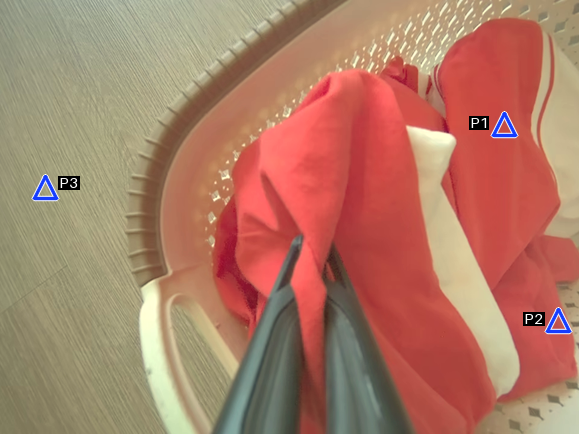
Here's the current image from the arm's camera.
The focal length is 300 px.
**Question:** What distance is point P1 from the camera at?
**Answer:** Somewhere near 14.7 centimetres.

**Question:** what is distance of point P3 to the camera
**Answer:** 32.2 centimetres, roughly.

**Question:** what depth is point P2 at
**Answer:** Maybe 15.5 centimetres.

